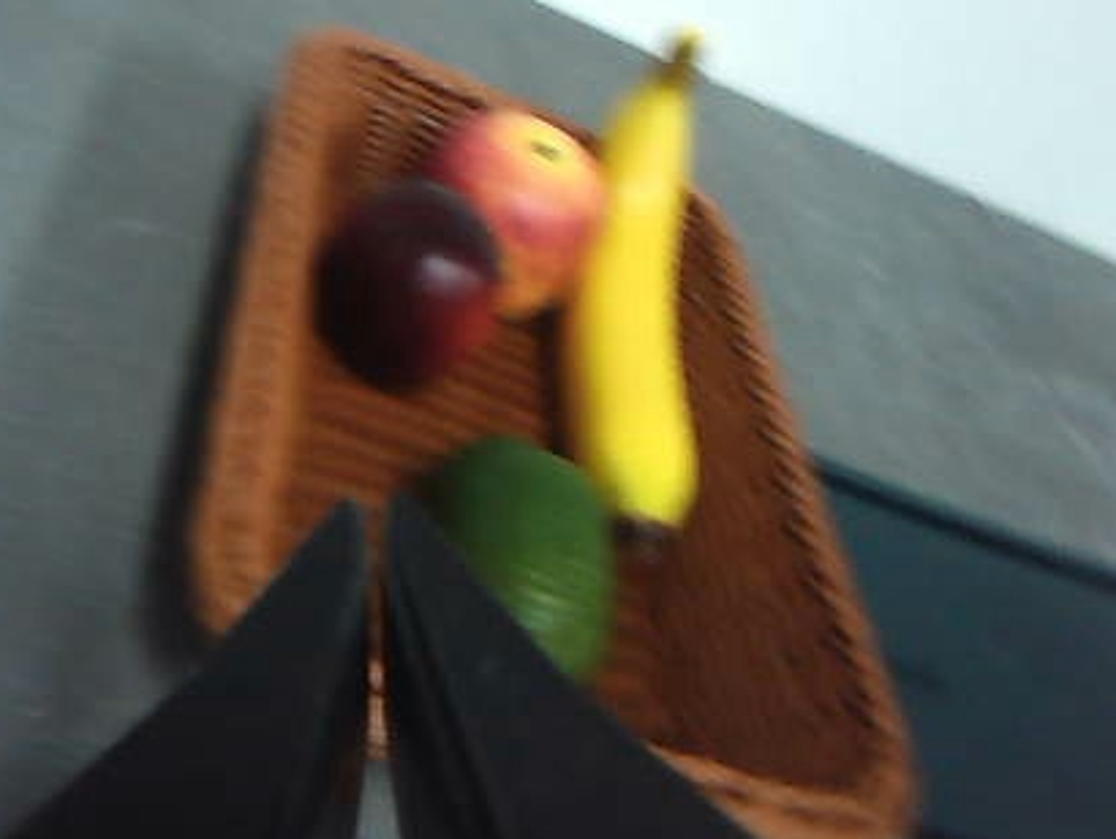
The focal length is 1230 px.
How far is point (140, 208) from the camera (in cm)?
44.8
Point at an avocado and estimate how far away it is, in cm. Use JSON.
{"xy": [526, 546], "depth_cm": 31.6}
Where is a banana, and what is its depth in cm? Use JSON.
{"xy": [635, 298], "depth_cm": 44.8}
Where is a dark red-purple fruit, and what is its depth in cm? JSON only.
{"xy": [404, 281], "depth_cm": 38.5}
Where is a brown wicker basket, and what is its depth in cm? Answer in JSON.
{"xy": [752, 657], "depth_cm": 36.5}
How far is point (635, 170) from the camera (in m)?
0.462
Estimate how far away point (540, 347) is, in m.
0.474
